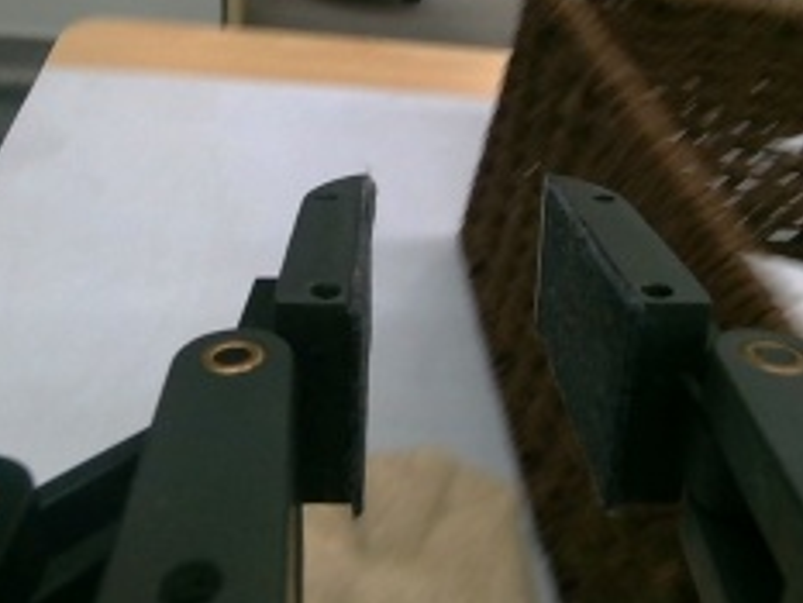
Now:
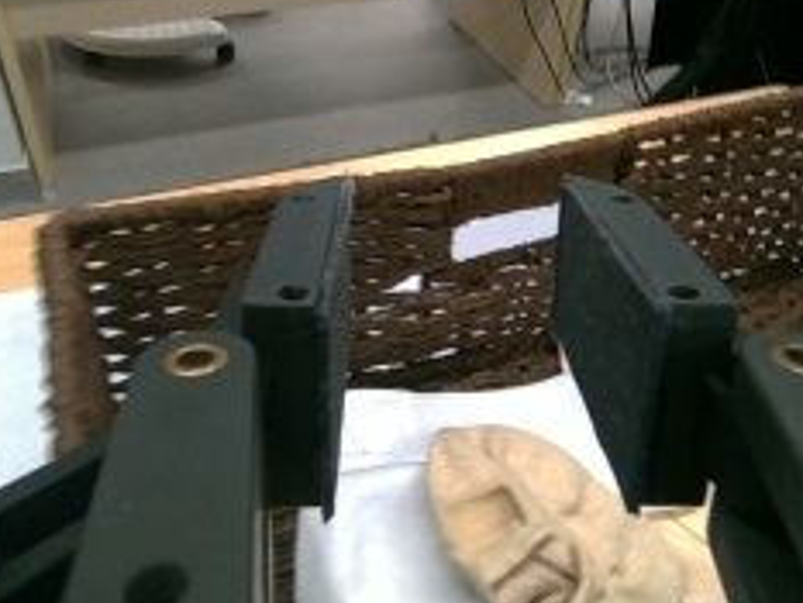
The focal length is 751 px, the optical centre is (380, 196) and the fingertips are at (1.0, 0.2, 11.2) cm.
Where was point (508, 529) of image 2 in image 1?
out of view
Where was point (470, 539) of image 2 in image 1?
out of view
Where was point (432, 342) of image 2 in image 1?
[788, 216]
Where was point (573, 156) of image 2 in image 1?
out of view
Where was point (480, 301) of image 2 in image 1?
out of view
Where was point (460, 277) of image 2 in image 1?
out of view
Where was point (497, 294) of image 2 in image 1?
out of view
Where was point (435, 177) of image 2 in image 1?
out of view
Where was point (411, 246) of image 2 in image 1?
out of view
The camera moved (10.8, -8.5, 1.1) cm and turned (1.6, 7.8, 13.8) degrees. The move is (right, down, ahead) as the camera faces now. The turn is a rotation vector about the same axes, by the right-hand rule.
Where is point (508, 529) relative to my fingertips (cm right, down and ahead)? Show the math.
Match in image 1: out of view, so can't triangulate
Depth by eye ~ 23.4 cm
Right of the camera = (x - centre x) * depth / focal length = (508 - 380) * 23.4 / 751 = 4.0 cm
Down from the camera = (y - centre y) * depth / focal length = (529 - 196) * 23.4 / 751 = 10.4 cm
From the fingertips = (right, down, depth) - fingertips = (4.0, 10.4, 23.4) - (1.0, 0.2, 11.2) = (3.0, 10.2, 12.2) cm
If I closed now, would that point be between the fingertips? no
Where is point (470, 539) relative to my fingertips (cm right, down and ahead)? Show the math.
Match in image 1: out of view, so can't triangulate
Depth by eye ~ 23.2 cm
Right of the camera = (x - centre x) * depth / focal length = (470 - 380) * 23.2 / 751 = 2.8 cm
Down from the camera = (y - centre y) * depth / focal length = (539 - 196) * 23.2 / 751 = 10.6 cm
From the fingertips = (right, down, depth) - fingertips = (2.8, 10.6, 23.2) - (1.0, 0.2, 11.2) = (1.8, 10.4, 12.0) cm
If I closed now, would that point be between the fingertips? no
